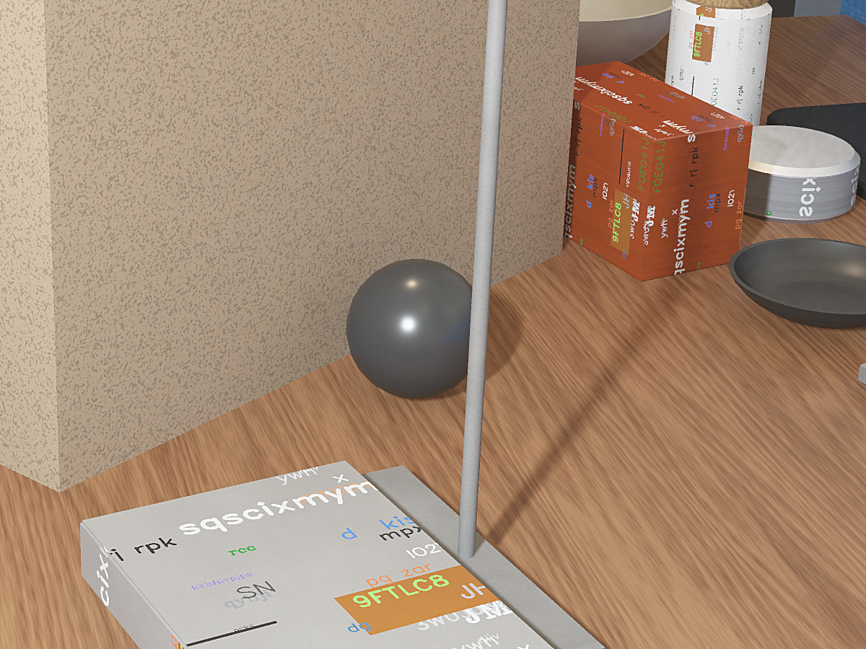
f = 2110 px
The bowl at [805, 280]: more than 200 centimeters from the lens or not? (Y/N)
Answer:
N
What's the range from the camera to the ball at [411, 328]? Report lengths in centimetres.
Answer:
97.1 centimeters
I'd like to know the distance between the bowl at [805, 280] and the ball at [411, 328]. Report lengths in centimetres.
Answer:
28.4 centimeters
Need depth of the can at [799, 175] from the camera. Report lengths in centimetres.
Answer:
123.1 centimeters
